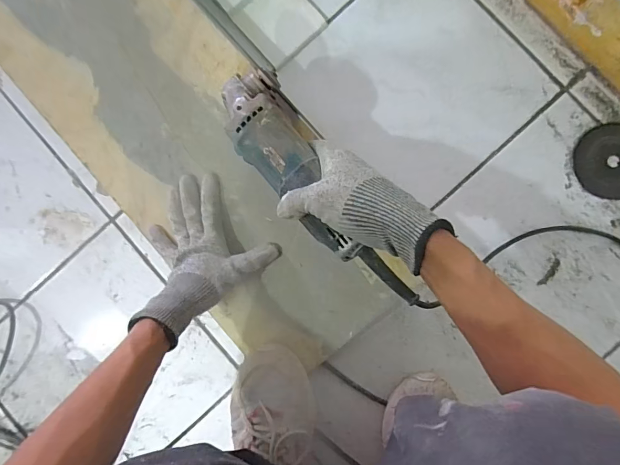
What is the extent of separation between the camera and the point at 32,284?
23.35 inches

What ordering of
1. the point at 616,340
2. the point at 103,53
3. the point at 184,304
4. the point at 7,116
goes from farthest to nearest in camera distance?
1. the point at 7,116
2. the point at 103,53
3. the point at 616,340
4. the point at 184,304

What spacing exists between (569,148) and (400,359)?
37.2 centimetres

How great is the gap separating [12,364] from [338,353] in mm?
468

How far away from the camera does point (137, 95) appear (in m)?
0.547

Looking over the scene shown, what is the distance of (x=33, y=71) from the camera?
59.0 cm

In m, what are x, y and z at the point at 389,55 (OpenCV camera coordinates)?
(0.115, -0.254, 0.554)

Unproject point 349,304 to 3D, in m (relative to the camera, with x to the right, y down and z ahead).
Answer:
(0.051, 0.092, 0.497)

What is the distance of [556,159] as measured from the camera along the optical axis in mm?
519

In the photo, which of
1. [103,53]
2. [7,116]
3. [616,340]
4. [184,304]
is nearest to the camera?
[184,304]

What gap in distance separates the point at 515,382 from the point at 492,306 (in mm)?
66

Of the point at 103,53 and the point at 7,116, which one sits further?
the point at 7,116

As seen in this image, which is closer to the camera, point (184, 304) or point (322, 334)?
point (184, 304)

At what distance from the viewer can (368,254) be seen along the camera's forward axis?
0.388m

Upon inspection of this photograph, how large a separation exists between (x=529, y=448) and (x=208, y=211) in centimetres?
45.1

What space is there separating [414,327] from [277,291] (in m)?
0.195

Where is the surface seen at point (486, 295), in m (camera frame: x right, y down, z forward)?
(0.140, 0.049, 0.301)

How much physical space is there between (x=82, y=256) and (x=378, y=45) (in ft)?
1.739

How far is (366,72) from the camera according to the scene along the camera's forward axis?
0.559 m

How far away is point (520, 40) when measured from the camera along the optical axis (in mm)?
536

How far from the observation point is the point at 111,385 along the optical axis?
0.359 meters

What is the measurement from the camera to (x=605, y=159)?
51.7 cm
